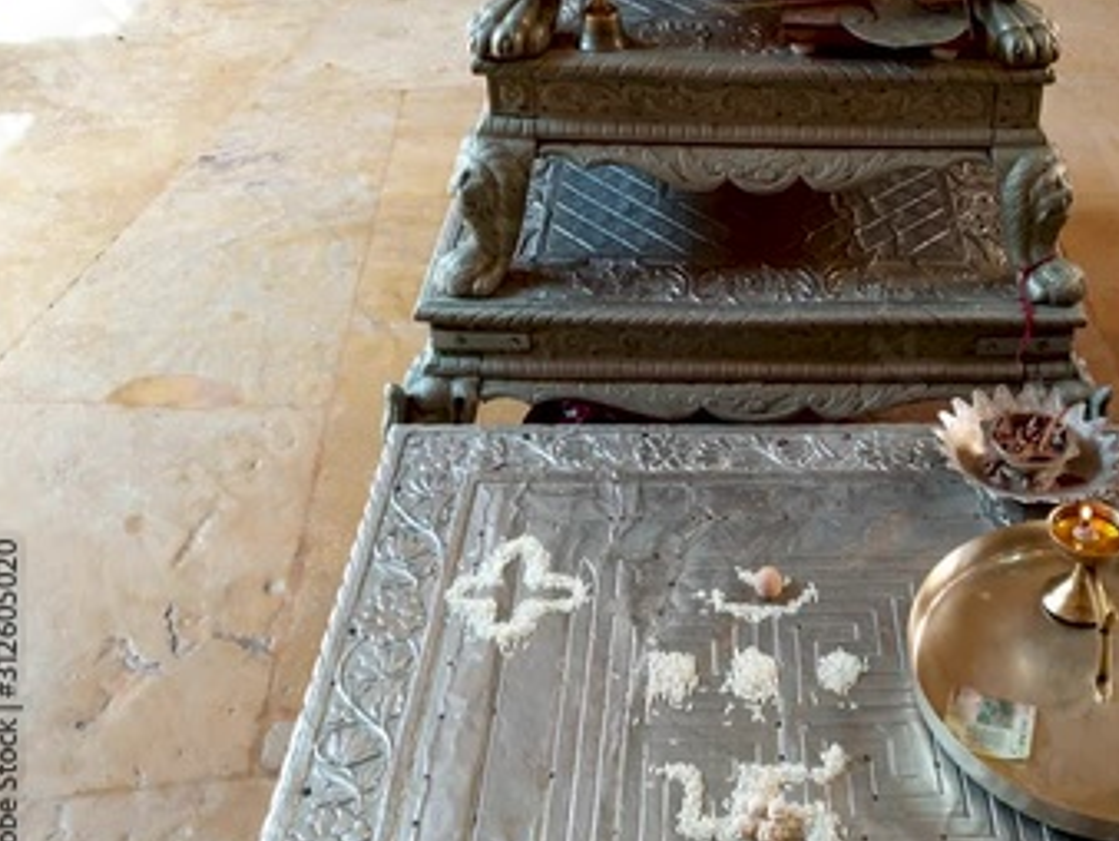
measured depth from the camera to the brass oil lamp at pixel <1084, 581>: 1.36 metres
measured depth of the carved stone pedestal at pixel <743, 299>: 1.75 metres
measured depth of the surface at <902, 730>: 1.27 metres
